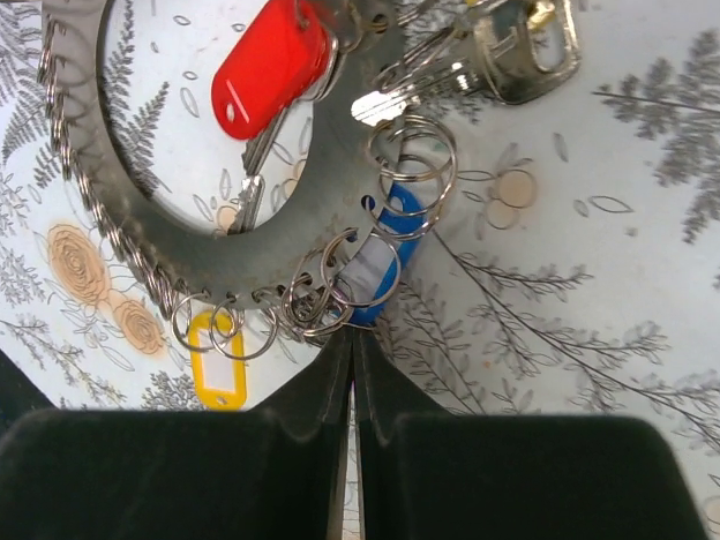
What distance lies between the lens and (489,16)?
104mm

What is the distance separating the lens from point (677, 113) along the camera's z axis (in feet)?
0.317

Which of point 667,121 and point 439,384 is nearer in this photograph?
point 667,121

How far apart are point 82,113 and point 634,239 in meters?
0.188

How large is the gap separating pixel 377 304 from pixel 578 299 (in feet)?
0.184

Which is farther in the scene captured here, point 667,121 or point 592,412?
point 592,412

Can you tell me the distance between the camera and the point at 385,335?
14.8cm

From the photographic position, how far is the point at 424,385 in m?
0.149

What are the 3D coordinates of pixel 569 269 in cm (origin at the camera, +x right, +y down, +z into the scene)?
(5.4, 0.0, 11.7)

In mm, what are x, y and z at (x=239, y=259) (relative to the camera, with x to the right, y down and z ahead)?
(-42, -4, 159)

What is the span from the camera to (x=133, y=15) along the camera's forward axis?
145 mm

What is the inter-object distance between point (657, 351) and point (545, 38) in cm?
8.2

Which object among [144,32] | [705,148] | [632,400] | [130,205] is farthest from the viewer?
[130,205]

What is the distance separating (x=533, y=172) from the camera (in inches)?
4.43

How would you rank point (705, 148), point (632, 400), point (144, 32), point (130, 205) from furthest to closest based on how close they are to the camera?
point (130, 205)
point (144, 32)
point (632, 400)
point (705, 148)

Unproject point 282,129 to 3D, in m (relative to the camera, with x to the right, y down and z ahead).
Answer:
(-0.024, -0.042, 0.137)

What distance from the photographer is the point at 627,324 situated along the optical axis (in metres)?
0.116

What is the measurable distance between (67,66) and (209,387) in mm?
135

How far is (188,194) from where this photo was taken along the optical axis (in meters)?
0.162

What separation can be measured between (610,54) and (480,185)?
0.039 metres

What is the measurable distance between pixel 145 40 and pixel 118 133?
0.037m

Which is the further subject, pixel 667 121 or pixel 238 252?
pixel 238 252

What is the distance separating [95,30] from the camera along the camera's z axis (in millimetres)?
153
